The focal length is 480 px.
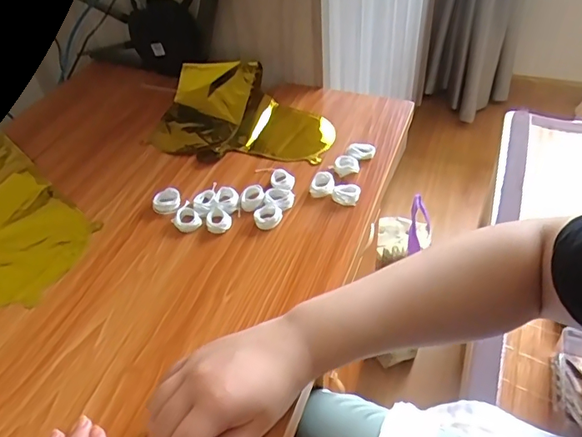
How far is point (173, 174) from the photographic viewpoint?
0.599 m

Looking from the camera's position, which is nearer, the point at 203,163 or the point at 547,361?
the point at 203,163

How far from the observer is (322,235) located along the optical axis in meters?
0.511

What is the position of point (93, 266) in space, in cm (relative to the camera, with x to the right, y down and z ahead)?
(-20.4, 5.0, 50.2)

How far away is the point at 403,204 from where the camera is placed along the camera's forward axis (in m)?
1.548

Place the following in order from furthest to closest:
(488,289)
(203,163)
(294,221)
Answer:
(203,163) > (294,221) > (488,289)

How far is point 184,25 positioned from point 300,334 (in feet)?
1.752

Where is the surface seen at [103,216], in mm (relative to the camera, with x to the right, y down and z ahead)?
(-214, -2, 553)

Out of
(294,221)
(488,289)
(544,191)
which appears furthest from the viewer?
(544,191)

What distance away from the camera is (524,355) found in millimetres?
753

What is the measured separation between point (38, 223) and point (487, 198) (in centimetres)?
129.2

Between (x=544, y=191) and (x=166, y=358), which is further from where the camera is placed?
(x=544, y=191)

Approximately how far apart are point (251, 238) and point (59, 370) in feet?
0.704

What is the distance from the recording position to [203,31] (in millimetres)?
709

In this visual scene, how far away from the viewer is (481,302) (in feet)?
1.317

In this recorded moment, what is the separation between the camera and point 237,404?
324 millimetres

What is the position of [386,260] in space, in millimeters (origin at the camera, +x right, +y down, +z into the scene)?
(263, 116, 1337)

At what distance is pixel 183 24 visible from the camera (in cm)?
71.5

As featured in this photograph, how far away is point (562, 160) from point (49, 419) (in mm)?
1171

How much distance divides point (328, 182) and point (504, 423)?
427 millimetres

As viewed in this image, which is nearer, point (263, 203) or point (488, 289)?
point (488, 289)

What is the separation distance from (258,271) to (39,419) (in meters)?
0.222

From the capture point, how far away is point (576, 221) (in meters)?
0.367
